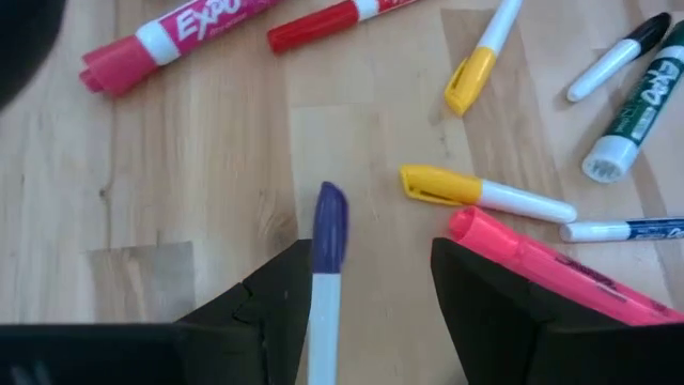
**For an observer opposite the camera and looking at it, does the purple-capped marker near 325,257 appear to the right of the pink marker near 534,266?
Options: no | yes**
yes

**If the pink marker near 534,266 is going to bump into the purple-capped marker near 325,257 by moving sideways, it has to move which way in the picture, right or left?
Options: right | left**
left

